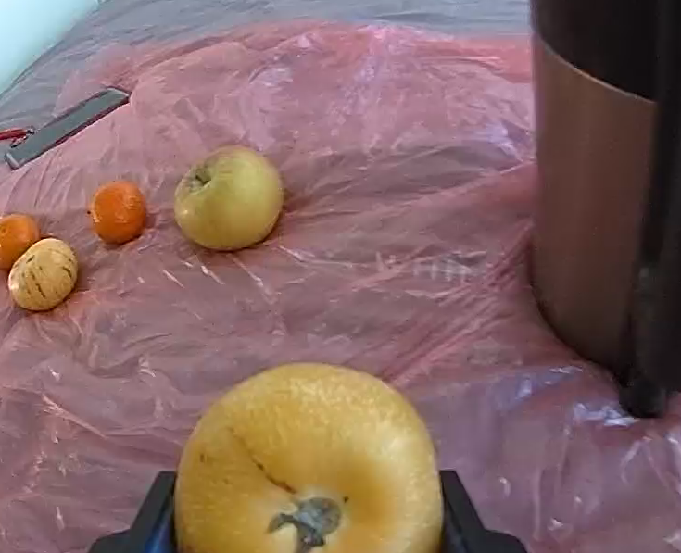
The 3D distance between point column 255, row 217 and point column 330, row 78 comes to 18.0 centimetres.
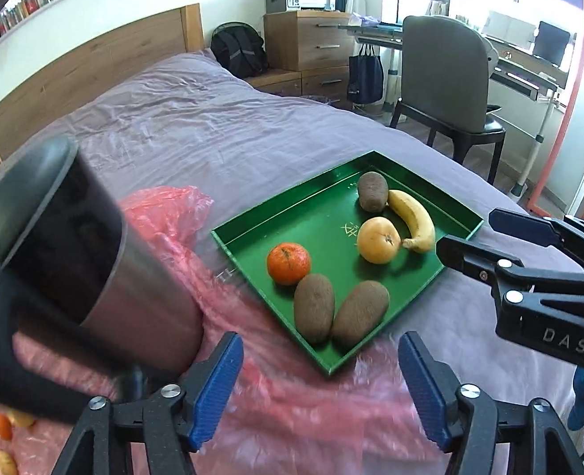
The 3D distance between point column 258, row 65 and point column 259, row 401 comes to 173.3 centimetres.
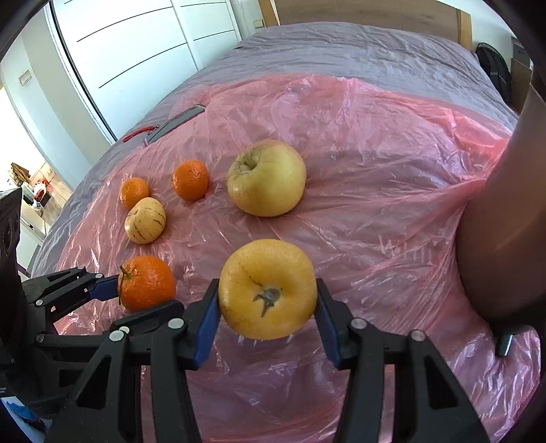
The 3D distance between point column 269, row 380 and point column 246, row 221 comes to 13.1 centimetres.
